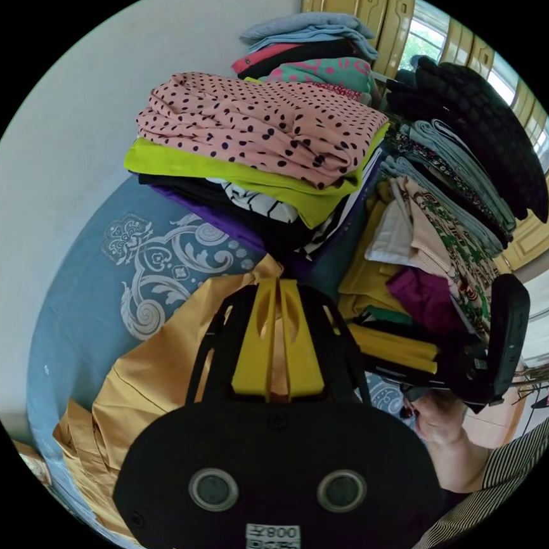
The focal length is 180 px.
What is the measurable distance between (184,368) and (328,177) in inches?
10.55

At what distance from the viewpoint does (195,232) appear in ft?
0.97

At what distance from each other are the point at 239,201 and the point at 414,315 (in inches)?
9.64

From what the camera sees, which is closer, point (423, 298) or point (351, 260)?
point (423, 298)

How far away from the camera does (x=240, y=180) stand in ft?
0.54

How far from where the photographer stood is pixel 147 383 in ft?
0.54

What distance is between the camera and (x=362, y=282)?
22.2cm

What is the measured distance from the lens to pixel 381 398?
0.654ft

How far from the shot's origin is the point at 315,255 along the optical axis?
21.8 cm

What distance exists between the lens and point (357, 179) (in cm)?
13.7

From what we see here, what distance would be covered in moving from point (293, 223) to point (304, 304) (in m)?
0.10

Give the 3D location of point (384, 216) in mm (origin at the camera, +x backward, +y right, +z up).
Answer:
(-243, 172, 94)

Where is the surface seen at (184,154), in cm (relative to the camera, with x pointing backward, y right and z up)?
(-17.9, -11.1, 15.1)

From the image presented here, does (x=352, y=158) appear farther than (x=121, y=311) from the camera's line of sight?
No

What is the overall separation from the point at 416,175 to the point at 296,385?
21.69 inches

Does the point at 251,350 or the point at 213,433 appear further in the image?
the point at 251,350

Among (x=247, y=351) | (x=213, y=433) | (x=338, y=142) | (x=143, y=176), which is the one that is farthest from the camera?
(x=143, y=176)

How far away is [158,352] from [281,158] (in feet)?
0.87

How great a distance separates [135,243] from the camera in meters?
0.28

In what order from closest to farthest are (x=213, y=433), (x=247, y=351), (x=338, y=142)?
1. (x=213, y=433)
2. (x=247, y=351)
3. (x=338, y=142)

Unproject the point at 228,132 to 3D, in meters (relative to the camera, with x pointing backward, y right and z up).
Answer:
(-0.143, -0.046, 0.141)

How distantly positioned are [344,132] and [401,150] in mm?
384

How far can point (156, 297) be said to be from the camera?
24.9 centimetres
